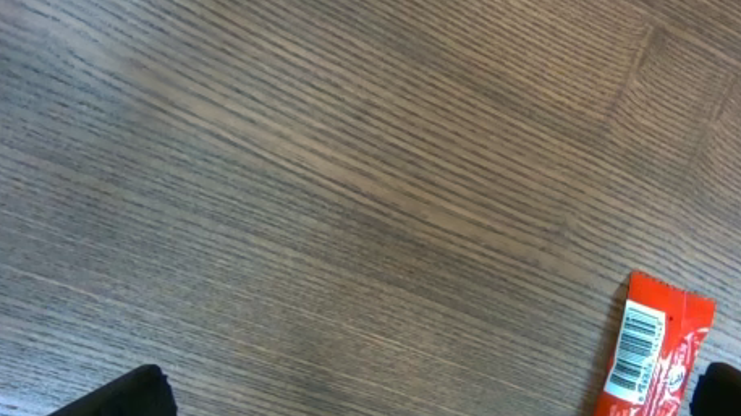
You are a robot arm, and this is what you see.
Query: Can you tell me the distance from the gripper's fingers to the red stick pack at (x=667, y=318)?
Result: 120mm
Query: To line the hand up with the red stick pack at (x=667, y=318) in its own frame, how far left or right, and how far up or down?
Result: 81mm right; 43mm down
